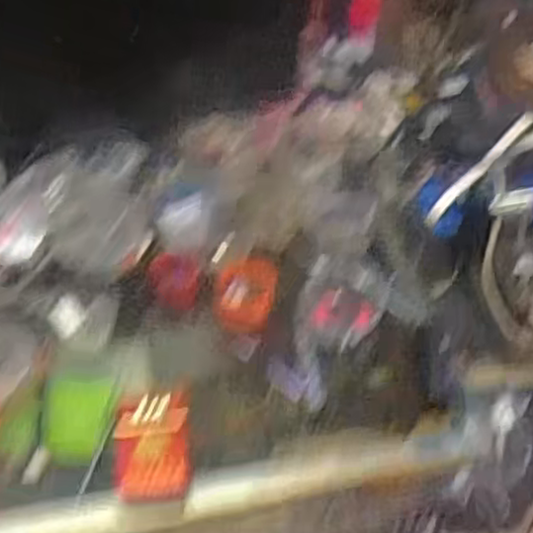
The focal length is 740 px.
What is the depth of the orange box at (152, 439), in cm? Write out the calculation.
Endpoints: (152, 392), (152, 503)
True span ≈ 9.5 cm
Span in pixels = 503 − 392 = 111 px
Depth = focal length × true span ÷ span in pixels = 740 × 9.5 ÷ 111 = 63.3 cm
